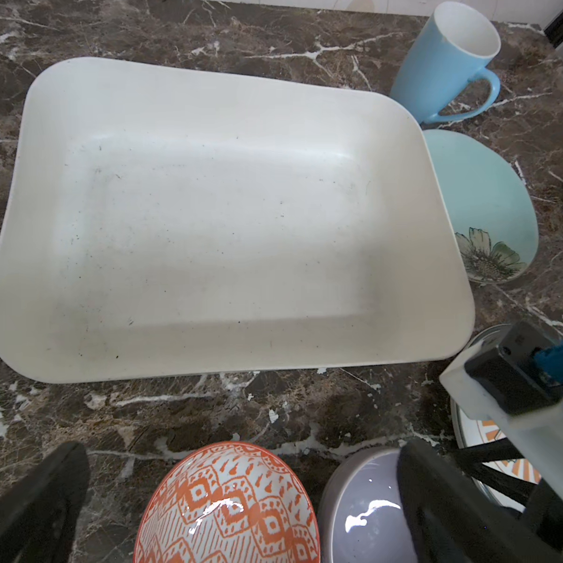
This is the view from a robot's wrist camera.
Which side of the fingers is the red-white patterned bowl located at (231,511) on, and how far over in centimetres? Answer: 0.6 to the left
In this image, is the light-blue mug less than 60 cm from the tips of the fingers? Answer yes or no. Answer: yes
To center the gripper on the shallow white rectangular plastic bin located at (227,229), go left or right? Answer: left
